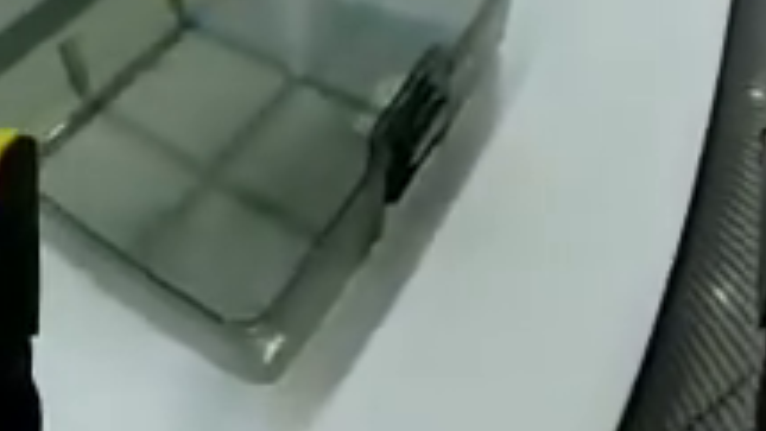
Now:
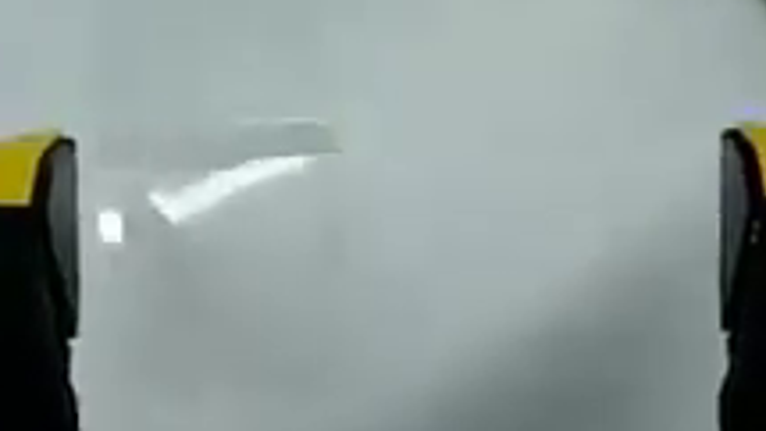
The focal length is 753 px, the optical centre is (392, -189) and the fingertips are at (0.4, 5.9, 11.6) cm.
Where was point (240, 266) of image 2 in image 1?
out of view
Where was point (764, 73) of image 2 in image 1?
[190, 385]
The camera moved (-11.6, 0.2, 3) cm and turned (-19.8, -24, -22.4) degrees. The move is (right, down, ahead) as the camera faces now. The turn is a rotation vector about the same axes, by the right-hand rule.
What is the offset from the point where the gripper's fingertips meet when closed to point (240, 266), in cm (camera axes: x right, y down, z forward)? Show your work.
Same point in image 1: out of view, so can't triangulate
Estimated depth ≈ 13.2 cm
Right of the camera ≈ -3.1 cm
Down from the camera ≈ 9.4 cm
From the fingertips = (right, down, depth) - fingertips = (-3.1, 9.4, 13.2) - (0.4, 5.9, 11.6) = (-3.5, 3.5, 1.6) cm
Would closing now pinch that exact spot? no
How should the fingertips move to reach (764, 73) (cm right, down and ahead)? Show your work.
Same point in image 1: (190, 385)
Lens distortion: too large to triangulate
Estimated depth ≈ 16.8 cm
Right of the camera ≈ 9.5 cm
Down from the camera ≈ 6.7 cm
From the fingertips = (right, down, depth) - fingertips = (9.5, 6.7, 16.8) - (0.4, 5.9, 11.6) = (9.1, 0.8, 5.2) cm
Would closing now pinch that exact spot? no
